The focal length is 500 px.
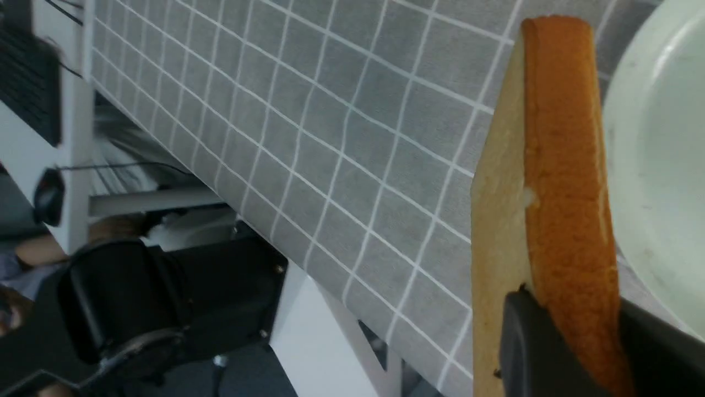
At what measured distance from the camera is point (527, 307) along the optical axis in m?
0.100

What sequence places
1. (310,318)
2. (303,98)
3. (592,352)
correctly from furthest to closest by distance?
1. (310,318)
2. (303,98)
3. (592,352)

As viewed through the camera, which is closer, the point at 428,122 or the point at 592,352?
the point at 592,352

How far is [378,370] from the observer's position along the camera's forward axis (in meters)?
0.415

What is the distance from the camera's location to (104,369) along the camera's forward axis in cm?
35.3

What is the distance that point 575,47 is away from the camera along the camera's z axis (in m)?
0.120

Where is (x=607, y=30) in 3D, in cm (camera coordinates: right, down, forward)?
(12.3, -9.0, 25.3)

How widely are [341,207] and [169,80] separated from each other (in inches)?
11.65

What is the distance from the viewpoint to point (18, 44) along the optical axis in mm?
884

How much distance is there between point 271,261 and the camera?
0.463m

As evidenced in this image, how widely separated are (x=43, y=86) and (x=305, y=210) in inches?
26.35

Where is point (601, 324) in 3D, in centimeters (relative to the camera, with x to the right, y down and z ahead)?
(4.5, 2.2, 9.4)

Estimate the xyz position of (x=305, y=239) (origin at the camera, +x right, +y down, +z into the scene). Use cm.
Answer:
(-4.9, 2.7, 42.6)

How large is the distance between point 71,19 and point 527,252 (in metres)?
0.836

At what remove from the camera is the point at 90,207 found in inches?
35.84

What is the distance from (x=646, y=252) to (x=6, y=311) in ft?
1.376

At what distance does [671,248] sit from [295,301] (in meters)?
0.308

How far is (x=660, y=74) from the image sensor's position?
23.8 centimetres

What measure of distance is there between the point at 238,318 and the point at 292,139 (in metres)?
0.166

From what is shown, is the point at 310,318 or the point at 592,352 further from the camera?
the point at 310,318

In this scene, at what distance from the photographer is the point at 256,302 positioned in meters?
0.450

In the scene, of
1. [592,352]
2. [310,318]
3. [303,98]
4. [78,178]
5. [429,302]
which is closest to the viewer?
[592,352]

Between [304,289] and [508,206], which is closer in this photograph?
[508,206]
